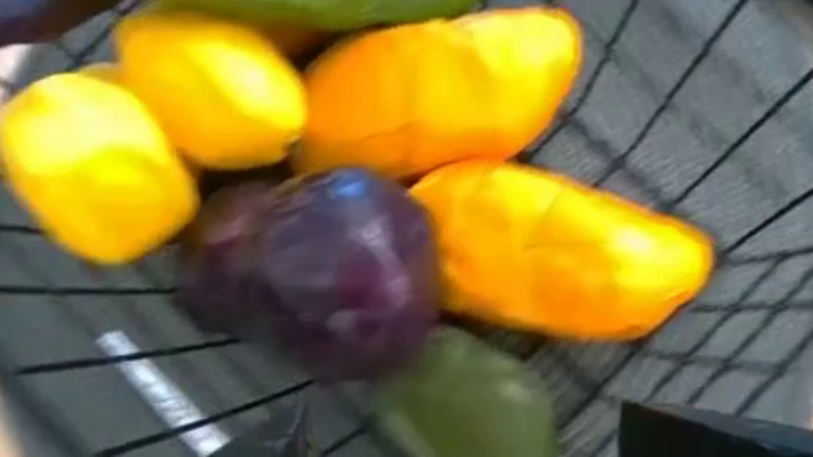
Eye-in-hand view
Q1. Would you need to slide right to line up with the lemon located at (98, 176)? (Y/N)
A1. N

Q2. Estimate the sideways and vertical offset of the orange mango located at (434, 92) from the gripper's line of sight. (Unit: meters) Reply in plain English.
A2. Centering the claw on the orange mango located at (434, 92) means moving it 0.002 metres to the left and 0.050 metres up.

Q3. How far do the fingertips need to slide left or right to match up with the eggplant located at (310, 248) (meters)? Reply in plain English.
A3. The horizontal offset in the image from the tool tip to the eggplant located at (310, 248) is 0.039 metres to the left.

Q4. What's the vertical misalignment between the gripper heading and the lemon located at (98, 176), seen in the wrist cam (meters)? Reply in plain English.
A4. Aligning the fingers with the lemon located at (98, 176), as seen in the wrist camera, takes a vertical move of 0.027 metres up.

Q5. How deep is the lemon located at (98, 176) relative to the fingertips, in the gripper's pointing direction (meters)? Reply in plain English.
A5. Moving straight along its axis, the tool tip reaches the level of the lemon located at (98, 176) after 0.098 metres.

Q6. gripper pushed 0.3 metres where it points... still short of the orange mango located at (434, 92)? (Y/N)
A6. N

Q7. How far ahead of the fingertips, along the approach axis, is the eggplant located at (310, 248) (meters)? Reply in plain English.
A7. Ignoring sideways offset, the eggplant located at (310, 248) is ahead of the fingertips along the gripper's axis by 0.082 metres.

